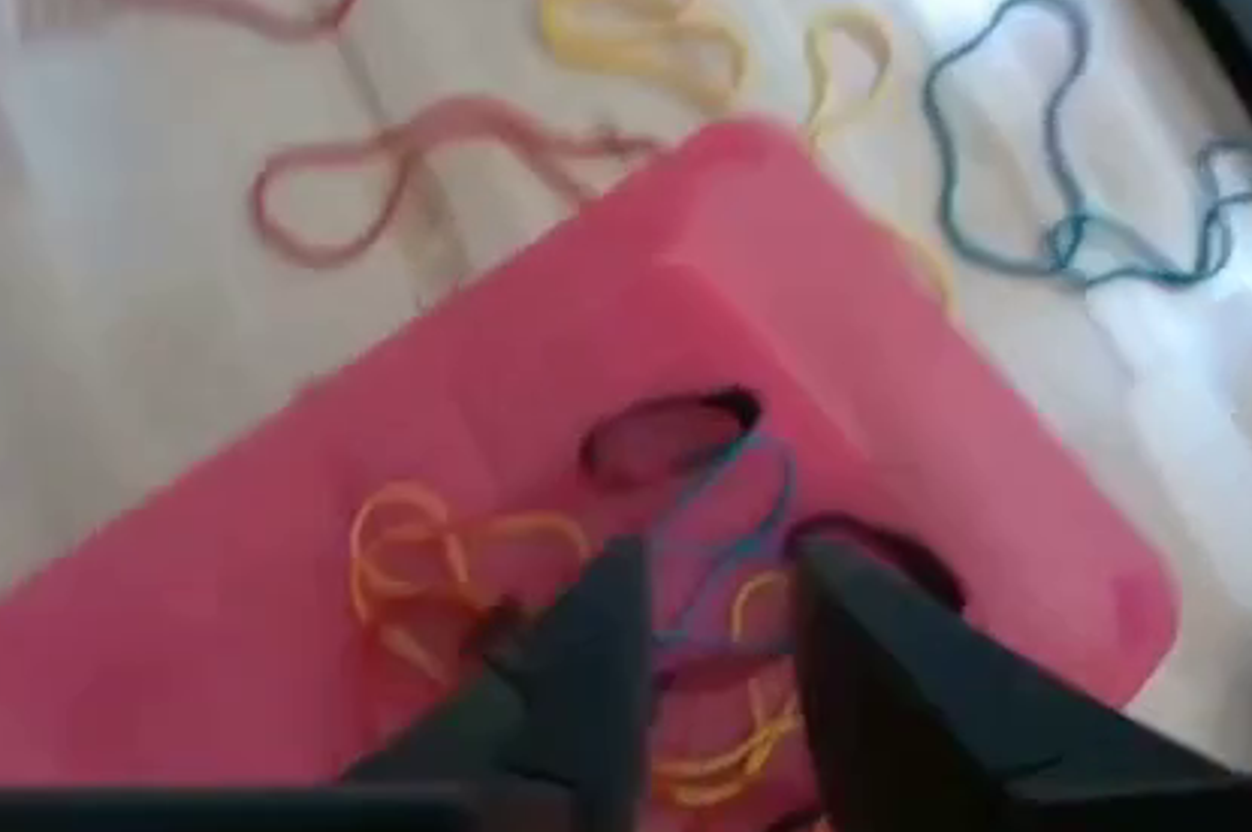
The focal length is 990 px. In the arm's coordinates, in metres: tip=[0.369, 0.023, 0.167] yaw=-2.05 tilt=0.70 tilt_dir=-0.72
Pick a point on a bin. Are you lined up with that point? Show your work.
Bin: at (140, 634)
Spot straight below the gripper: (559, 688)
Offset right in the picture ≈ -0.111 m
Offset up in the picture ≈ 0.011 m
Picture right, in the arm's axes = (cos(yaw), sin(yaw)) = (cos(-2.05), sin(-2.05)) = (-0.461, -0.887)
Picture up, in the arm's axes = (-sin(yaw), cos(yaw)) = (0.887, -0.461)
Move = offset right · picture right + offset up · picture up = -0.111 · (-0.461, -0.887) + 0.011 · (0.887, -0.461) = (0.061, 0.093) m
New position = tip + move = (0.369, 0.023) + (0.061, 0.093) = (0.430, 0.116) m
Distance to move = √(0.061² + 0.093²) = 0.111 m
Lined up (within 0.02 m)? 0.111 ≥ 0.02, so no
